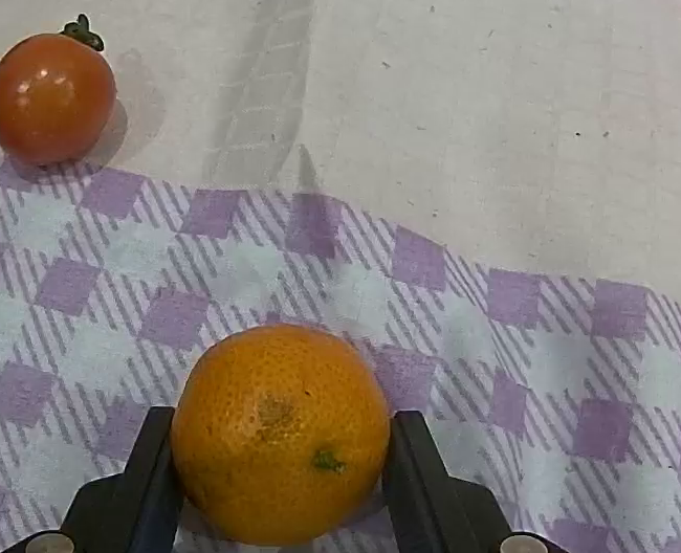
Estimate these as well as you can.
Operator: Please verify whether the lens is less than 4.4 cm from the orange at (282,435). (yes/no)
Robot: no
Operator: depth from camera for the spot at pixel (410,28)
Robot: 17.1 cm
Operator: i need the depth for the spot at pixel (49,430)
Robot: 12.3 cm
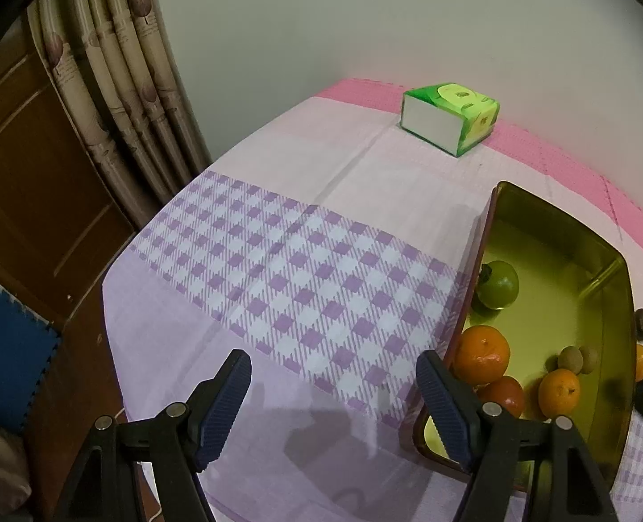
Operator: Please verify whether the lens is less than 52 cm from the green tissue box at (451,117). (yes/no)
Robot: yes
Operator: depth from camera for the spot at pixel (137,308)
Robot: 21.8 cm
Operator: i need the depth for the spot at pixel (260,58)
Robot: 57.1 cm
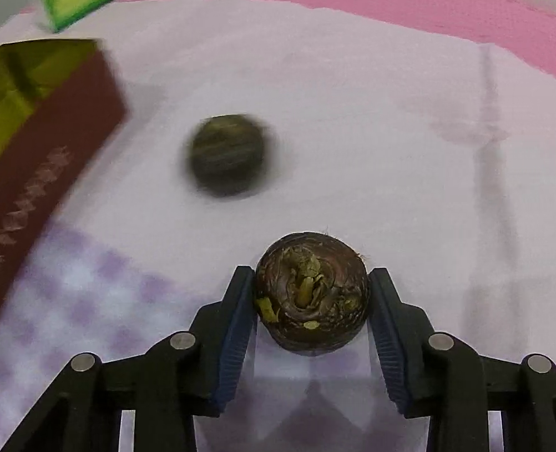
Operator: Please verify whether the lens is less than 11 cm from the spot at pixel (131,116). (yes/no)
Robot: no
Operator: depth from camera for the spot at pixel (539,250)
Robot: 12.3 cm
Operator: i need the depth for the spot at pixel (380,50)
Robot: 20.7 cm
